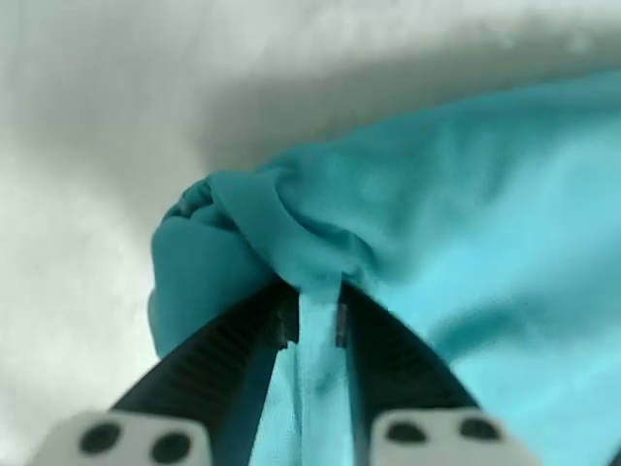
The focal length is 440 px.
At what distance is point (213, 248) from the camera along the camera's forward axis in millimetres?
131

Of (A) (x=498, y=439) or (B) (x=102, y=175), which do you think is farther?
(B) (x=102, y=175)

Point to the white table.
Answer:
[86, 146]

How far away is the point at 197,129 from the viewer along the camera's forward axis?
132 millimetres

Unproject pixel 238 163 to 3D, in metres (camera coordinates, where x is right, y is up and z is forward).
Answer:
(-0.026, 0.022, 0.136)

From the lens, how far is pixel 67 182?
0.143 metres

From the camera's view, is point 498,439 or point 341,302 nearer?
point 498,439

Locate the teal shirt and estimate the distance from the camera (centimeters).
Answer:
(465, 215), 12.6 centimeters

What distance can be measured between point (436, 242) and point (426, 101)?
0.041 metres

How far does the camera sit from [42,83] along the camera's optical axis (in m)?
0.128

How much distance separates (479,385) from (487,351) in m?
0.017

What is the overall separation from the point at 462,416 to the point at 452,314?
2.95 inches

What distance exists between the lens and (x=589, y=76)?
116 millimetres

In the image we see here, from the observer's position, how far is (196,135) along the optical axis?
5.22 inches

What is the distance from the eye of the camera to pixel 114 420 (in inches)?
2.93

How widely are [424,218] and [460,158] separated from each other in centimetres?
1.9

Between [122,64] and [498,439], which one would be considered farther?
[122,64]

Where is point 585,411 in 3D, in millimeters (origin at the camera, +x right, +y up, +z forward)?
(102, -68, 168)

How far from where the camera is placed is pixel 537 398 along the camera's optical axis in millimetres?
166
